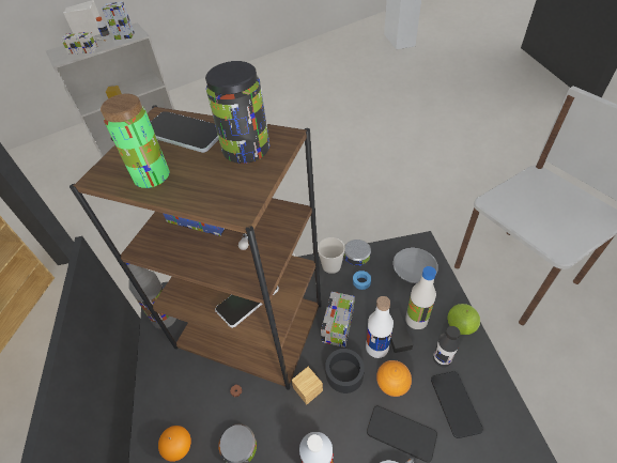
- Estimate depth: the point at 574,379. Give it in m. Digits only.
= 1.76
- Distance of the jar at 135,140 relative to the phone at 185,132 (m)? Digits only.
= 0.17
- Length of the straight line joining the point at 403,250 and the point at 574,379 (m)? Digits only.
= 1.06
